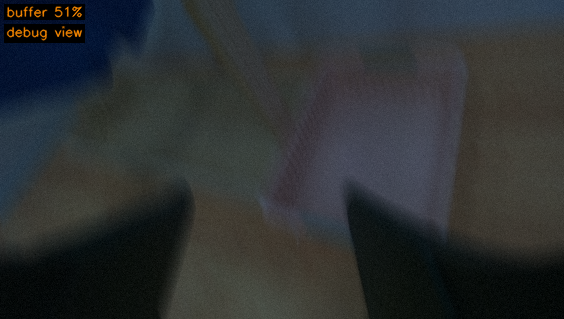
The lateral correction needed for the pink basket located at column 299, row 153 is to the right.
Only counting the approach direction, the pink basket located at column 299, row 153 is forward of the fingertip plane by 212 mm.
